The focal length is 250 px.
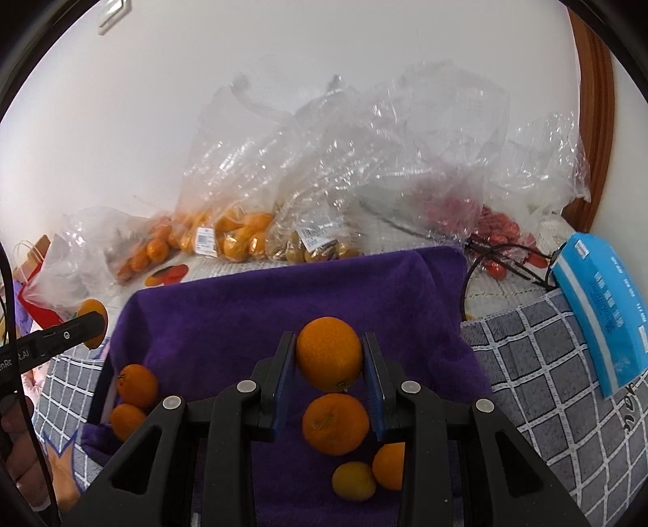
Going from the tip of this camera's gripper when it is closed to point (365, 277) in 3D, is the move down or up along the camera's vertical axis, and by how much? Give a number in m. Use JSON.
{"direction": "up", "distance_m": 0.036}

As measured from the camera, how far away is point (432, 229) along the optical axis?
0.238 m

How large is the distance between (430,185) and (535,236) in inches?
7.19

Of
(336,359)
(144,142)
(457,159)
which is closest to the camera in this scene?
(336,359)

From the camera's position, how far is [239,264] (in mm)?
304

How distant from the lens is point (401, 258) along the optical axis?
0.215m

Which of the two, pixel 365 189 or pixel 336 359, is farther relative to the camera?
pixel 365 189

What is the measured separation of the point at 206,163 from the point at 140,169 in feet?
0.651

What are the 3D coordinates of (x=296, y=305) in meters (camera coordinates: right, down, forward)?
(-0.031, 0.027, 0.233)

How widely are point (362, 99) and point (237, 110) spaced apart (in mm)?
148

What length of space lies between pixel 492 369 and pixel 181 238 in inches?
16.84

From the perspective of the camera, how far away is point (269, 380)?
7.9cm

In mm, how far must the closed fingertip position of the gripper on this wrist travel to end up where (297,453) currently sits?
88

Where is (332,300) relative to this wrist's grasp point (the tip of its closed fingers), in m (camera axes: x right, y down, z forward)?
(0.002, -0.014, 0.098)

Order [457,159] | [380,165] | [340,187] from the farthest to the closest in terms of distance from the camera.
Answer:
[340,187] → [380,165] → [457,159]

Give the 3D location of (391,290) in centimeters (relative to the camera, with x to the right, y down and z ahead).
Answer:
(5.4, 1.2, 21.2)

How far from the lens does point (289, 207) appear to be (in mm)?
268

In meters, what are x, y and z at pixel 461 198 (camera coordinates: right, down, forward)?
(0.124, -0.073, 0.201)

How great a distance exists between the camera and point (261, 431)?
6.3cm

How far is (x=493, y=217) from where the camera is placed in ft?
0.797

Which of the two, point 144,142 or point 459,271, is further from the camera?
point 144,142

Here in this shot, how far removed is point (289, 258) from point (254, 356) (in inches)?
4.78

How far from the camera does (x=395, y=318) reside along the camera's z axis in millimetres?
202

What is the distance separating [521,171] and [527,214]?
5.7cm

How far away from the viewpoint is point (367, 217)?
24.9cm

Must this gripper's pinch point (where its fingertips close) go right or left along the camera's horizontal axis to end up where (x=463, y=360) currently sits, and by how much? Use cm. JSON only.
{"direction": "right", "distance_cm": 8.3}

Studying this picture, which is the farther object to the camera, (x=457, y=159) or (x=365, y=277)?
(x=365, y=277)
